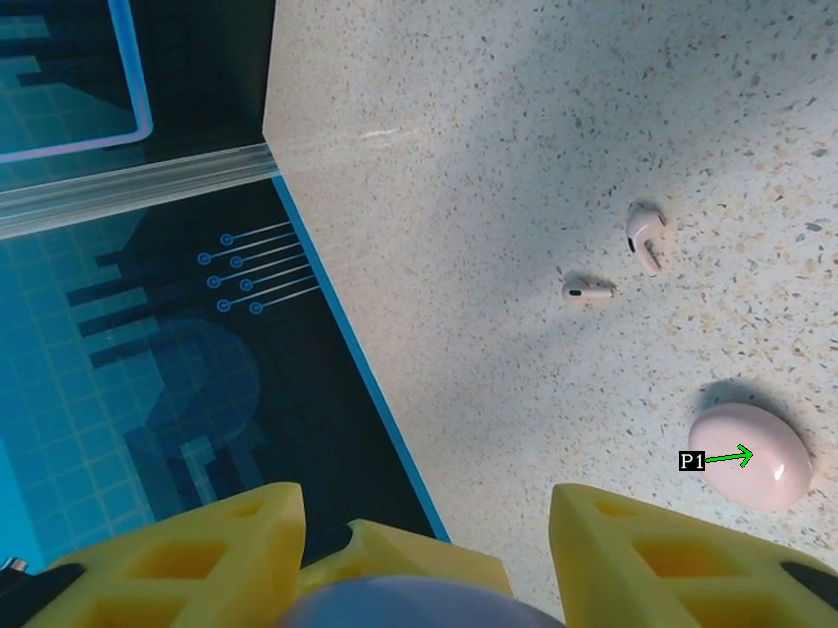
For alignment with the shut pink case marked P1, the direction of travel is right.
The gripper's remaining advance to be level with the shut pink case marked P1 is 102 mm.
